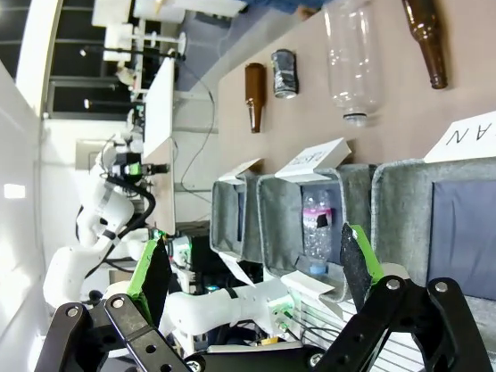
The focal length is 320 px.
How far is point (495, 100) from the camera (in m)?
0.324
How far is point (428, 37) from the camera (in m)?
0.389
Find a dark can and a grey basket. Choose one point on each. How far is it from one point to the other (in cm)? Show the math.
Dark can: at (283, 59), depth: about 73.6 cm
Grey basket: at (402, 185), depth: about 41.8 cm
Difference across the image: about 30.7 cm
Depth difference = 73.6 - 41.8 = 31.8 cm
Straight-line distance = sqrt(difference across the image^2 + depth difference^2) = sqrt(30.7^2 + 31.8^2) = 44.2 cm
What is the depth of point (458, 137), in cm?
31.2
